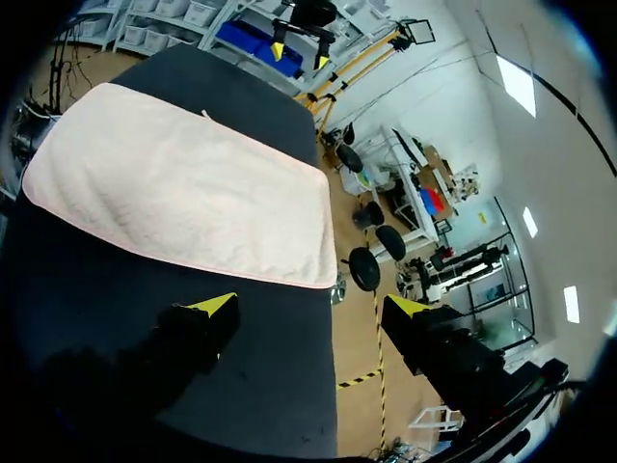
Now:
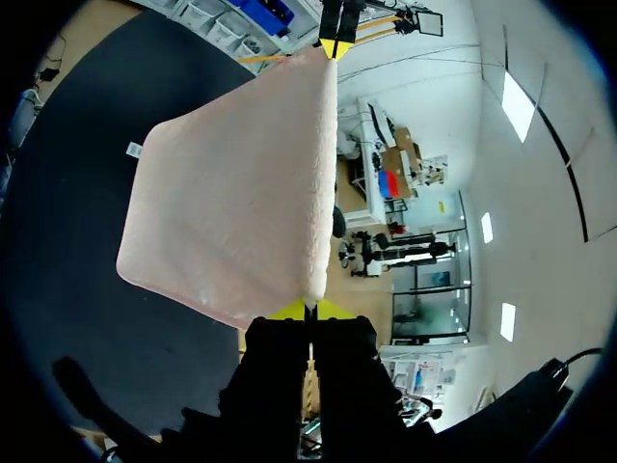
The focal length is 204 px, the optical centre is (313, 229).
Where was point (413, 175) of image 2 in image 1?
[450, 190]
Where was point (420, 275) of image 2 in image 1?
[475, 296]
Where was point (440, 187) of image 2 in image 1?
[476, 198]
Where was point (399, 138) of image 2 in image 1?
[428, 156]
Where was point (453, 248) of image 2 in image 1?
[505, 250]
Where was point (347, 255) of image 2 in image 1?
[405, 284]
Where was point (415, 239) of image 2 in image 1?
[467, 254]
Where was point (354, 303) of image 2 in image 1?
hidden
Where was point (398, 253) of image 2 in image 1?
[454, 271]
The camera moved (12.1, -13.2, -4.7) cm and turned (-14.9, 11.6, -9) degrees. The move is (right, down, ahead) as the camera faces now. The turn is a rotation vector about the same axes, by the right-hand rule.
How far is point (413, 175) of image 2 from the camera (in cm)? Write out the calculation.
In image 1: (450, 190)
Lens distortion: too large to triangulate
Depth by eye: about 232.6 cm
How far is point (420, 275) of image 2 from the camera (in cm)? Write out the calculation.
In image 1: (475, 296)
Lens distortion: too large to triangulate
Depth by eye: about 369.9 cm
